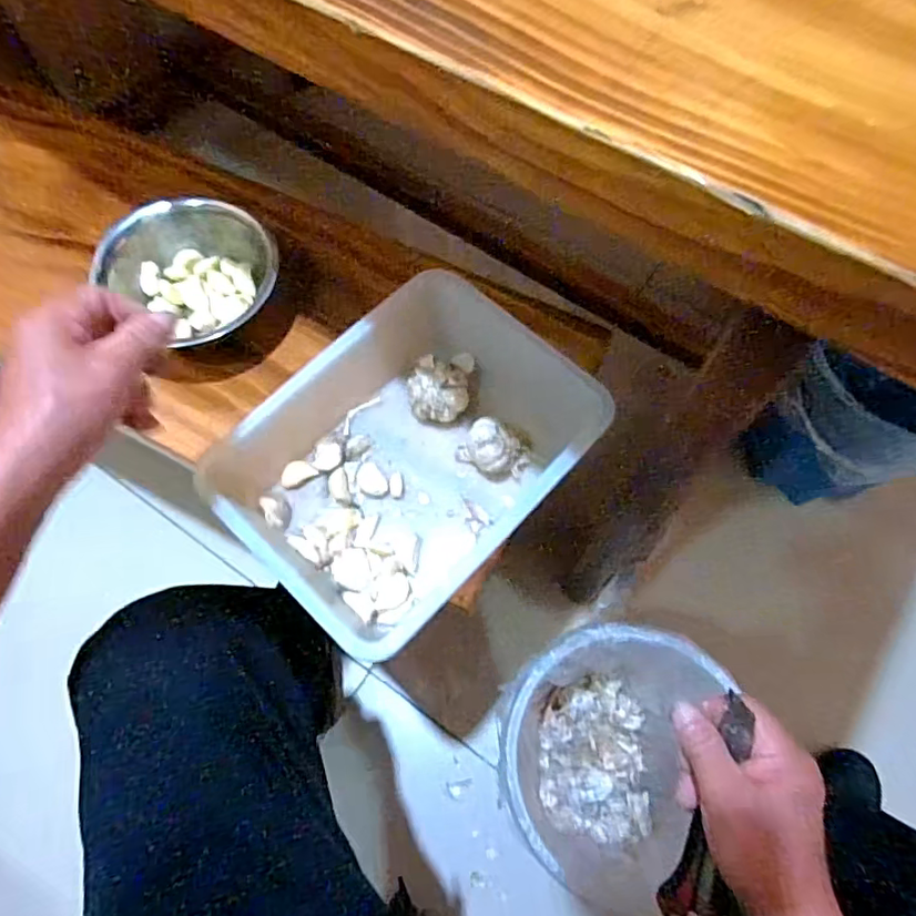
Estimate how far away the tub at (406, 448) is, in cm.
49.8
